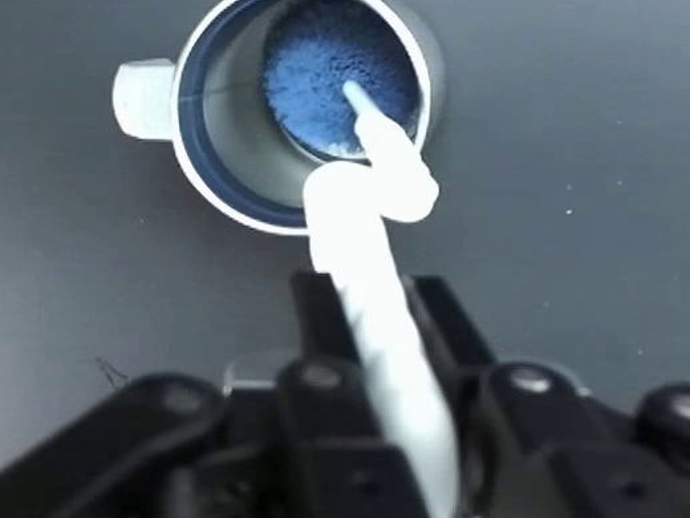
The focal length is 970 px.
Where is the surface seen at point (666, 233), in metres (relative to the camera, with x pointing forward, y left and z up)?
(0.540, -0.165, 0.014)

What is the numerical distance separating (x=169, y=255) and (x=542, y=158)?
21.6 cm

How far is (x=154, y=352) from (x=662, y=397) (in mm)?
479

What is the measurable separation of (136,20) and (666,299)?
327 millimetres

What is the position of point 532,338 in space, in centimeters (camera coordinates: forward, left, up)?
(55.9, -10.1, -4.3)

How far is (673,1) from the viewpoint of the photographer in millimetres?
516

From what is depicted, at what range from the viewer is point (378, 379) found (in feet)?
0.482

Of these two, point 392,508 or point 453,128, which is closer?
point 392,508

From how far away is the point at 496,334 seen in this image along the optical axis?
560mm

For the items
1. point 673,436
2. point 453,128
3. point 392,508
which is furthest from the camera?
point 453,128

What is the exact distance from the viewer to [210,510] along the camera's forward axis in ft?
0.395

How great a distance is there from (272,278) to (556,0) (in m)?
0.213

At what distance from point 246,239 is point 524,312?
0.160m

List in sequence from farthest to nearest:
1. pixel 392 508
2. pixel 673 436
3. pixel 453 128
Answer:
1. pixel 453 128
2. pixel 673 436
3. pixel 392 508

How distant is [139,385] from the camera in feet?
0.400

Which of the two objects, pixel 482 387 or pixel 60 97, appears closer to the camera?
pixel 482 387

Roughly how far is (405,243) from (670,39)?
0.169 meters

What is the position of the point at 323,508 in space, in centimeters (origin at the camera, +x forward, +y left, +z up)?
(9.5, 0.2, -2.4)

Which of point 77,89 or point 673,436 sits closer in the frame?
point 673,436

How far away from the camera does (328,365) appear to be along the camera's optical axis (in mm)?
132

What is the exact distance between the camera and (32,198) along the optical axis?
572 millimetres

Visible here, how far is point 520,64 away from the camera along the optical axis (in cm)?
52.9

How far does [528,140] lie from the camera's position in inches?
21.13
